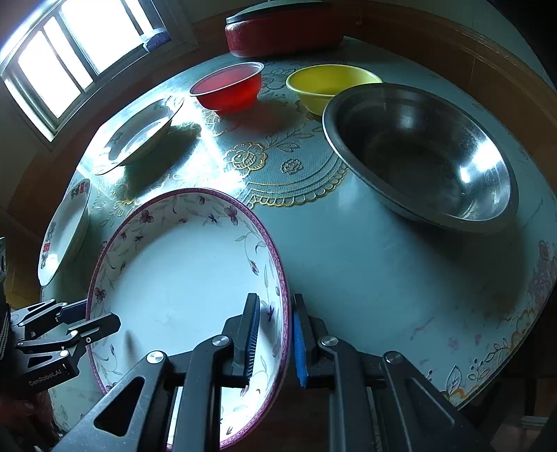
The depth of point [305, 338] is 7.9 cm.
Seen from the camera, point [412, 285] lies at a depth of 12.0 cm.
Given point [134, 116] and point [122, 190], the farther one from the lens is point [134, 116].
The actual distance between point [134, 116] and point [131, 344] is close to 40.7 cm.
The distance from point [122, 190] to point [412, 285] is 35.0 cm.
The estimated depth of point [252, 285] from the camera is 13.3 cm.
